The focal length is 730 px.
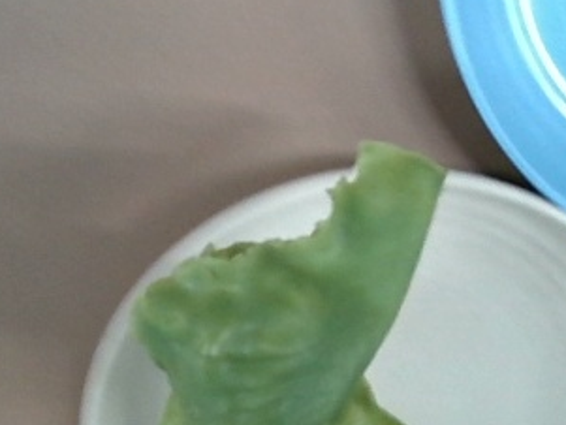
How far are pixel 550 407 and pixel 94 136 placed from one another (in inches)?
6.93

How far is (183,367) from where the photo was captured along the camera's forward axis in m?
0.143

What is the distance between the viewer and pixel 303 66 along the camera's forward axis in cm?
22.2

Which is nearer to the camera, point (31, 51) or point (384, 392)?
point (31, 51)

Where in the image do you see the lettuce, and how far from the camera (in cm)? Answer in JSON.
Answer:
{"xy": [279, 339], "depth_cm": 14.1}

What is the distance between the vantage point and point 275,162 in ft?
0.759

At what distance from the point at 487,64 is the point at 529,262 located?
0.067m

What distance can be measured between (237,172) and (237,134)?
0.012 metres

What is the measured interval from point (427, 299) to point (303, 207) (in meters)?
0.057

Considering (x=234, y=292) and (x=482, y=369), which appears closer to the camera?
(x=234, y=292)

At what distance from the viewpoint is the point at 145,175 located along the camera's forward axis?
23.3 centimetres

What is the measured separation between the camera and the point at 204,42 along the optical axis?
22.0cm

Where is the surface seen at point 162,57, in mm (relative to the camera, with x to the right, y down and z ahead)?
(-37, -47, 222)

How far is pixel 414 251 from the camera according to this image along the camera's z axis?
0.151m

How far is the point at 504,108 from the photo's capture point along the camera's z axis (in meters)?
0.201

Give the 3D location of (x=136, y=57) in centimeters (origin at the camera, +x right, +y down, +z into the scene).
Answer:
(-4.5, -4.7, 22.2)

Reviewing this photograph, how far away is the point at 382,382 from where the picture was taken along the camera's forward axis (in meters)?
0.248
